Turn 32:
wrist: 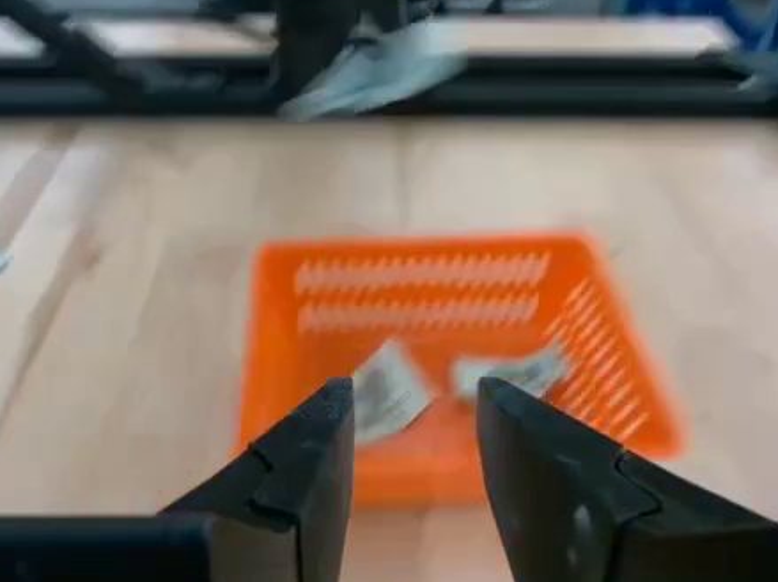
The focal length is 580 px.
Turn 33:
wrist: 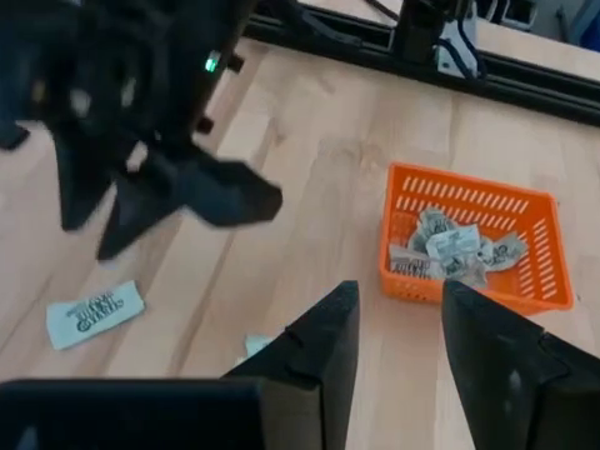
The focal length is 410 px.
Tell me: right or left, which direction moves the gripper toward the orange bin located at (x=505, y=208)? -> right
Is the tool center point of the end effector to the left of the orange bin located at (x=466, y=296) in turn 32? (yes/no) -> Yes
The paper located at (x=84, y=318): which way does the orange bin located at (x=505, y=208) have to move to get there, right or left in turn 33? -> left
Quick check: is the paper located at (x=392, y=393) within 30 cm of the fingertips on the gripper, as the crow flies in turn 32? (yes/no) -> Yes
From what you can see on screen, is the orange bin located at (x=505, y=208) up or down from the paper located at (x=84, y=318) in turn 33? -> up
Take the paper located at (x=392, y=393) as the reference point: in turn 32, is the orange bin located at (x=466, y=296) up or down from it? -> up
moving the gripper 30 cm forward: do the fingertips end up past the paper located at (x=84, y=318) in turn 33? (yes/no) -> Yes
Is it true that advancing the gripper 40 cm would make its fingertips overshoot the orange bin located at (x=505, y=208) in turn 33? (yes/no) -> Yes
